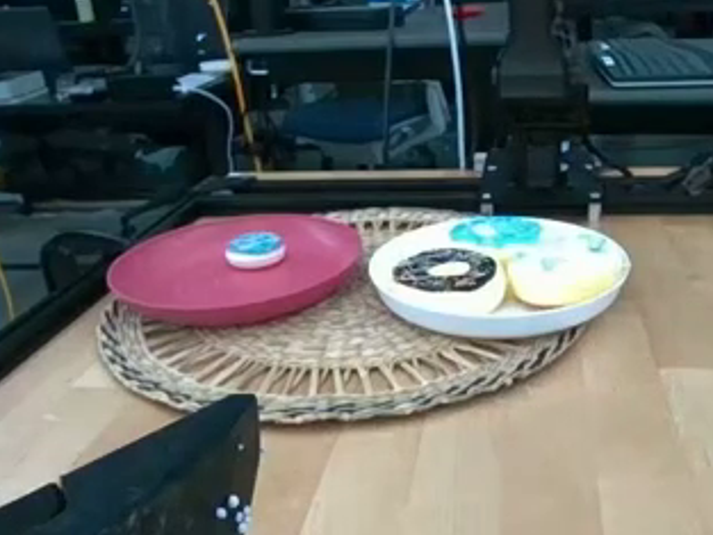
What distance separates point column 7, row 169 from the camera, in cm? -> 372cm
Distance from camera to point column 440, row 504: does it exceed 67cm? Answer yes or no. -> no
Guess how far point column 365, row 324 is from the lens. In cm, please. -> 53cm
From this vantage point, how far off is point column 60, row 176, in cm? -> 368cm
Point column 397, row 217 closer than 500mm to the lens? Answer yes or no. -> no
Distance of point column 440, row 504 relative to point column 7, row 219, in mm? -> 3634mm
